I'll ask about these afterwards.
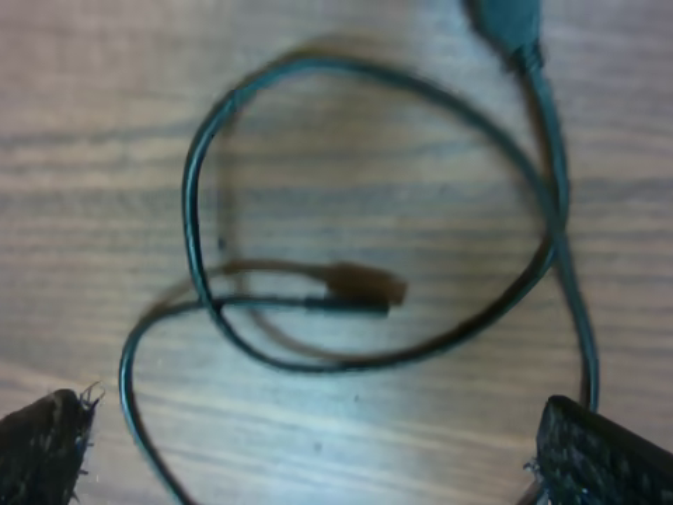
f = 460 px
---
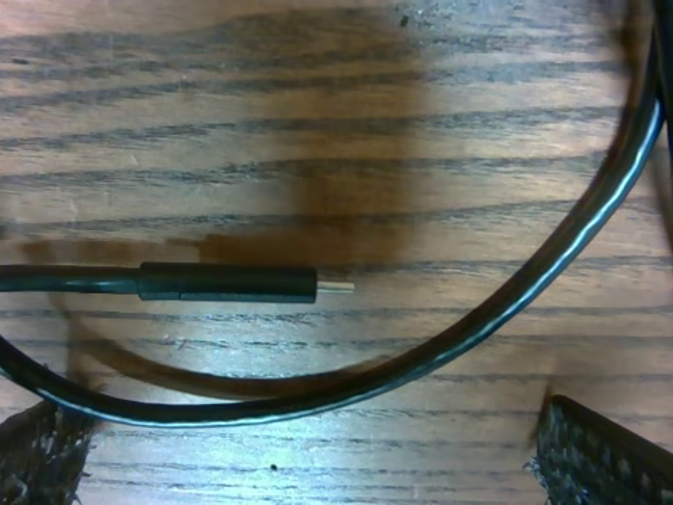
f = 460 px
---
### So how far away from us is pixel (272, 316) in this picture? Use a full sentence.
The distance from the camera to pixel (272, 316) is 8.8 centimetres.

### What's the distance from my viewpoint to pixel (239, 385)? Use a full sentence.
The photo places pixel (239, 385) at a depth of 9.3 centimetres.

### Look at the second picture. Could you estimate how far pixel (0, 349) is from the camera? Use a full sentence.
Pixel (0, 349) appears at a camera distance of 8.4 centimetres.

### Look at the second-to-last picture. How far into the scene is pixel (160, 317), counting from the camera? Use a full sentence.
Pixel (160, 317) has a depth from the camera of 18.1 centimetres.

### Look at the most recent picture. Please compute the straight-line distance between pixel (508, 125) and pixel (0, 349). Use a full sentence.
The segment joining pixel (508, 125) and pixel (0, 349) has a length of 10.2 centimetres.

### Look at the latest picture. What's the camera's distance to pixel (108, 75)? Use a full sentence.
The distance between the lens and pixel (108, 75) is 7.2 centimetres.

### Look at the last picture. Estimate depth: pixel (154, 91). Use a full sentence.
The distance between the lens and pixel (154, 91) is 7.4 centimetres.

